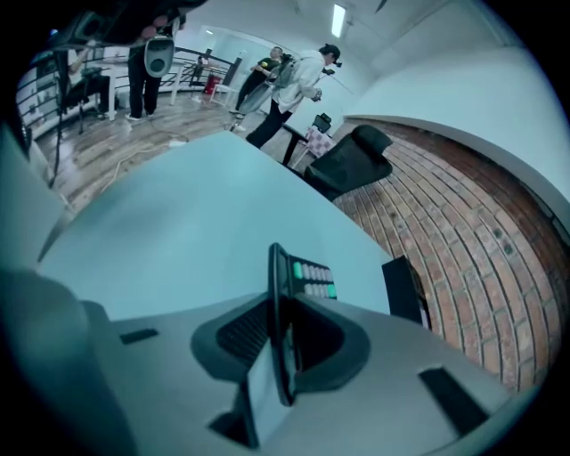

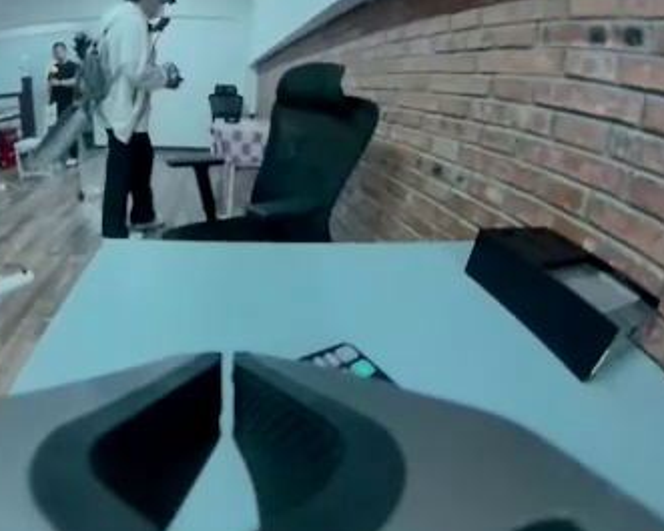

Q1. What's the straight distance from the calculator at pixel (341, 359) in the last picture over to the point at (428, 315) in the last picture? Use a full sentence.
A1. The point at (428, 315) in the last picture lies at a distance from the calculator at pixel (341, 359) in the last picture of about 165 mm.

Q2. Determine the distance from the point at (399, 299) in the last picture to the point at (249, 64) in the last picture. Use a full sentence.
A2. The Euclidean distance from the point at (399, 299) in the last picture to the point at (249, 64) in the last picture measures 4152 mm.

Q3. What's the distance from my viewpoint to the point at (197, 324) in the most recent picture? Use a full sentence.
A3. The camera sees the point at (197, 324) in the most recent picture at a depth of 308 mm.

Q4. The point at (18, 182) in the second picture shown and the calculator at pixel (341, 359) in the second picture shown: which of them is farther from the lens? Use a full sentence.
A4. Of the point at (18, 182) in the second picture shown and the calculator at pixel (341, 359) in the second picture shown, the more distant from the viewpoint is the point at (18, 182) in the second picture shown.

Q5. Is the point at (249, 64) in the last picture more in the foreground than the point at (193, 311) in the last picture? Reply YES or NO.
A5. NO

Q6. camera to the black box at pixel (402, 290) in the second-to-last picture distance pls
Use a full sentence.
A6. Seen from the camera, the black box at pixel (402, 290) in the second-to-last picture lies at a depth of 271 mm.

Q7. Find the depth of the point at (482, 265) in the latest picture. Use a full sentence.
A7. From the lens, the point at (482, 265) in the latest picture is about 494 mm away.

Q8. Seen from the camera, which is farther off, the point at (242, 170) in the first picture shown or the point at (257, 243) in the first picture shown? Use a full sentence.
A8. Measured from the camera, the farther of the point at (242, 170) in the first picture shown and the point at (257, 243) in the first picture shown is the point at (242, 170) in the first picture shown.

